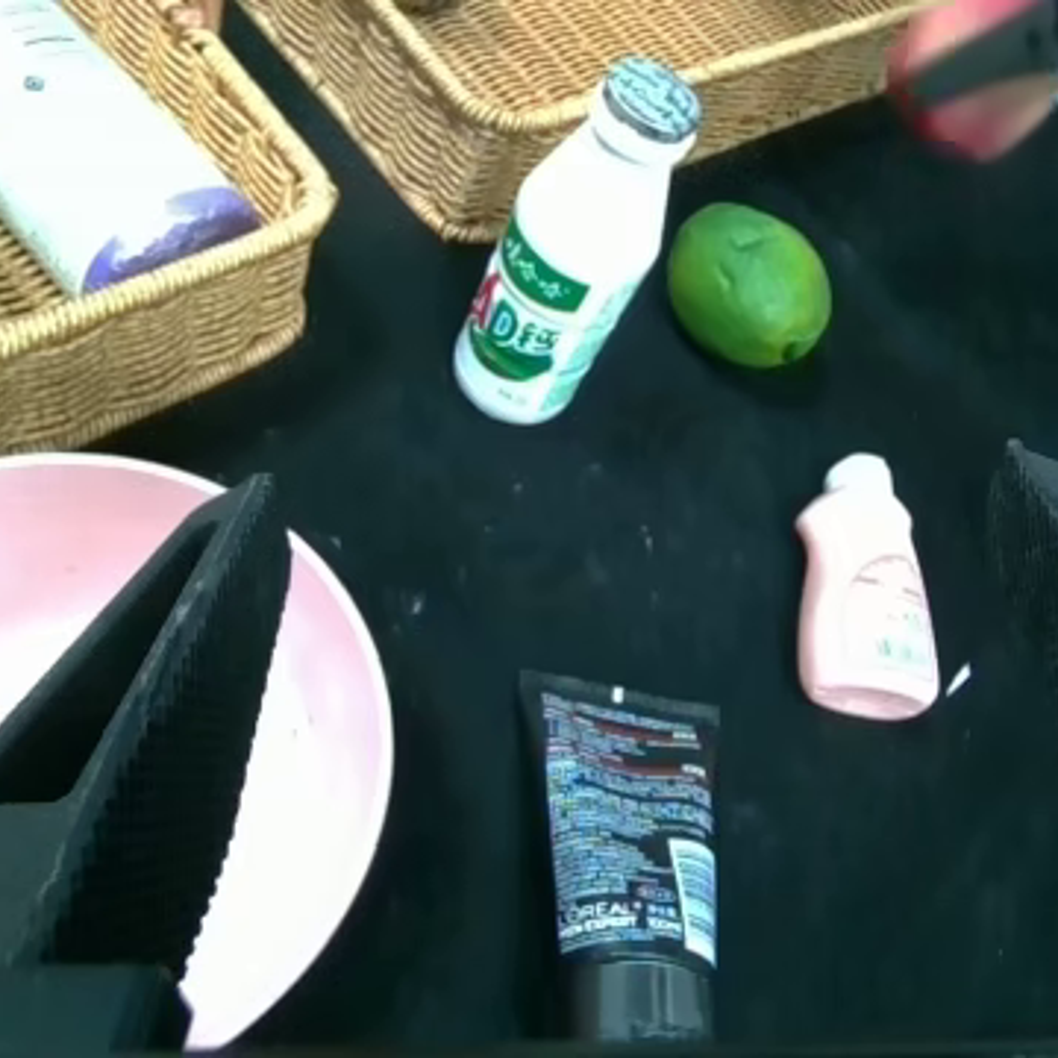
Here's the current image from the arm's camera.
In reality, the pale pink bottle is 0.05 m wide.
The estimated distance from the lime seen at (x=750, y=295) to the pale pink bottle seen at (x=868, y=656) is 0.16 m.
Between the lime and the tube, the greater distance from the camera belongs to the lime.
